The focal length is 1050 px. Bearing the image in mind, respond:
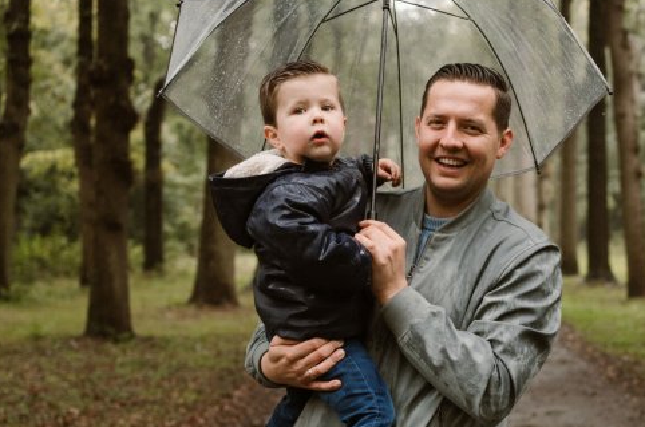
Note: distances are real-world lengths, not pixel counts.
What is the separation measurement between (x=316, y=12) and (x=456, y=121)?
1.22 meters

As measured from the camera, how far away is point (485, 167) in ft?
9.65

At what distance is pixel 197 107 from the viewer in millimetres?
3981

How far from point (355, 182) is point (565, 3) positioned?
2430 centimetres

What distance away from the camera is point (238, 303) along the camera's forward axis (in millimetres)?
20561

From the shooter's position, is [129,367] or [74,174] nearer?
[129,367]

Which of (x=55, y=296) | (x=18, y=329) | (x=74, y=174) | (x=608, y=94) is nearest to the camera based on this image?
(x=608, y=94)

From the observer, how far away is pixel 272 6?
393 cm

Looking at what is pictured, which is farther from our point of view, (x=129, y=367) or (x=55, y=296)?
(x=55, y=296)

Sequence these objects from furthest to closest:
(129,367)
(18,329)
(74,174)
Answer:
(74,174) → (18,329) → (129,367)

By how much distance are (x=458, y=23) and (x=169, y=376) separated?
9048 mm

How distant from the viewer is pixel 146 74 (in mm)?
33705

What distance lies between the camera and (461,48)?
4007 millimetres

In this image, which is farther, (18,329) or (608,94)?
(18,329)

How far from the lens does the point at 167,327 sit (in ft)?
56.4

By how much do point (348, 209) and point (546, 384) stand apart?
9.96m

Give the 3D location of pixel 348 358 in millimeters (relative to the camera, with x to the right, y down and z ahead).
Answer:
(71, 395, 2869)

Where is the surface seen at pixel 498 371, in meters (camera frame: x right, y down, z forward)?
(0.45, 0.41, 2.69)

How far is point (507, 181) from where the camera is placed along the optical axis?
124 feet

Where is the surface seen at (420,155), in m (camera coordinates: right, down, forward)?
(0.28, -0.17, 3.02)

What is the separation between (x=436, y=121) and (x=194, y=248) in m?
43.1

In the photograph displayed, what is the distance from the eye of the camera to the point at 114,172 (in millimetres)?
14464

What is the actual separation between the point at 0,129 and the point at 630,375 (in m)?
12.6
